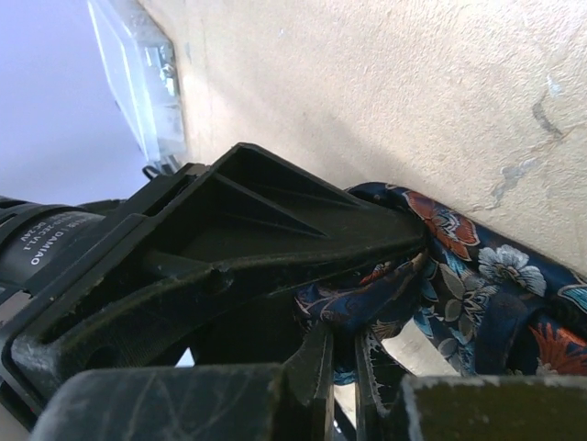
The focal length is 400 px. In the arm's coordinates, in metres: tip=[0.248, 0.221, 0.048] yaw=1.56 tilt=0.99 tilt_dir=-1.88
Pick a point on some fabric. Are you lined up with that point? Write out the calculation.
Fabric: pixel (512, 314)
Going straight down, the gripper lands at: (408, 294)
Error right in the image ≈ 0.044 m
Error up in the image ≈ 0.019 m (as if seen from straight overhead; perspective puts the point's pixel below the landing spot)
Image right, in the arm's axes = (cos(yaw), sin(yaw)) = (cos(1.56), sin(1.56)) = (0.011, 1.000)
Image up, in the arm's axes = (-sin(yaw), cos(yaw)) = (-1.000, 0.011)
Move = error right × image right + error up × image up = 0.044 × (0.011, 1.000) + 0.019 × (-1.000, 0.011) = (-0.019, 0.044) m
Target = tip + move = (0.248, 0.221) + (-0.019, 0.044) = (0.229, 0.265) m
Length of the move = √((-0.019)² + 0.044²) = 0.048 m
Lined up (within 0.02 m)? 0.048 ≥ 0.02, so no
